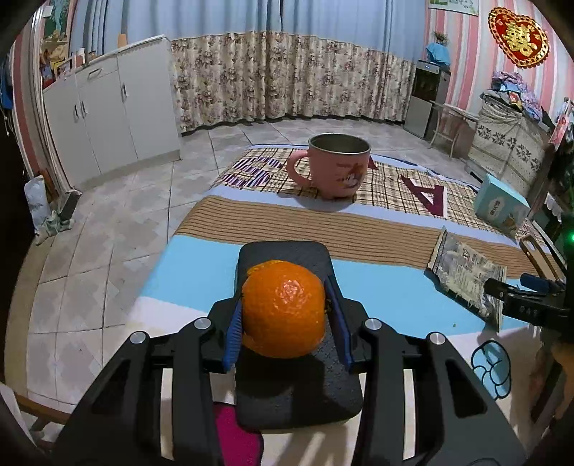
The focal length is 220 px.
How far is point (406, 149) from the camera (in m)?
1.845
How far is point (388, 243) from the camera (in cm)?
22.9
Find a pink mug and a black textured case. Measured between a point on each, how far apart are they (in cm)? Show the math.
Pink mug: at (337, 157), depth ~ 23.7 cm
Black textured case: at (311, 389), depth ~ 11.1 cm
Difference across the image ~ 18.4 cm
Depth difference = 23.7 - 11.1 = 12.6 cm
Total distance = sqrt(difference across the image**2 + depth difference**2) = sqrt(18.4**2 + 12.6**2) = 22.3 cm
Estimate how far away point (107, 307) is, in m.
0.589
